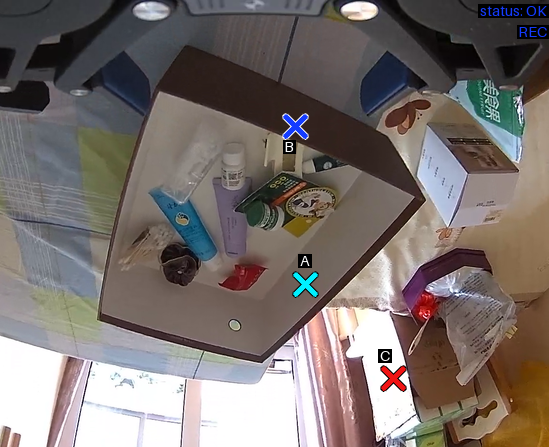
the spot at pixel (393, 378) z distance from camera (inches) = 45.4
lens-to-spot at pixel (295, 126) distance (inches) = 10.9
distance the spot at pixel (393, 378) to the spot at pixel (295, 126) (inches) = 45.8
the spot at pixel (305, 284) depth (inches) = 18.3
